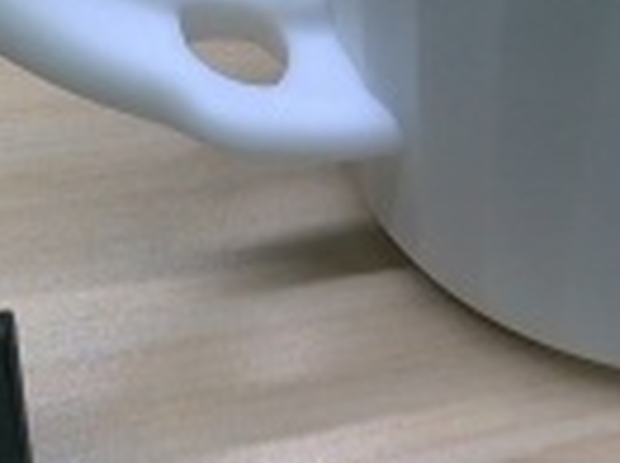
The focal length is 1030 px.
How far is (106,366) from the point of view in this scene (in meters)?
0.124

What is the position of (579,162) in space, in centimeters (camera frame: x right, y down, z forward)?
(2.5, -0.6, 9.2)

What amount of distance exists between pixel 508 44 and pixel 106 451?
63 mm

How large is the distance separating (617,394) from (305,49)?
0.052m

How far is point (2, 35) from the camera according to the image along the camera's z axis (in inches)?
3.26

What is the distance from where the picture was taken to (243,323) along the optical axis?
0.126 m

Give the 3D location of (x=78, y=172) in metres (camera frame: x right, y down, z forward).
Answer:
(-0.031, -0.008, 0.146)

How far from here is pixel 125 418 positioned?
0.390 ft

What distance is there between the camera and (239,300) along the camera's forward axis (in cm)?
12.9

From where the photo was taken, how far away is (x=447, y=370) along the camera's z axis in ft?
0.390

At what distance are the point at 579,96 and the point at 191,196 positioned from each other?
0.067m

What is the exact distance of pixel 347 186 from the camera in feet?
0.461

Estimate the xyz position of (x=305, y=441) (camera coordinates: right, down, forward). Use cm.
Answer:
(0.0, 2.4, 11.4)

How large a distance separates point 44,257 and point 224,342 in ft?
0.093

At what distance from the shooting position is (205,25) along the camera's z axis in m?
0.112

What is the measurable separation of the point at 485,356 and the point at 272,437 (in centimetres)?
2.7

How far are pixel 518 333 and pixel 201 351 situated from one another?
0.123 feet

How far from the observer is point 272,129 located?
0.346 feet
